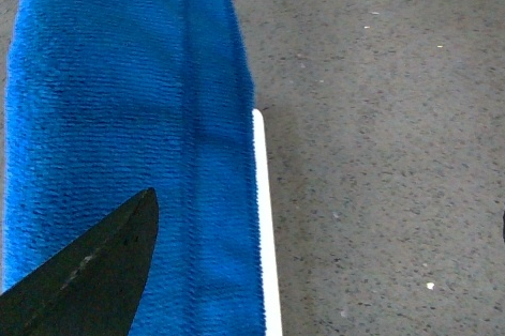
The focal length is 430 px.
Along the approach axis only, how far from the fingertips to the bright blue fluffy microfibre towel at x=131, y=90? Reply in plain English.
Answer: In the gripper's forward direction, the gap from the tips to the bright blue fluffy microfibre towel measures 90 mm.
how much left or right till im lined up with the bright blue fluffy microfibre towel
Reply in plain English.
Answer: The horizontal offset in the image from the tool tip to the bright blue fluffy microfibre towel is 77 mm left.
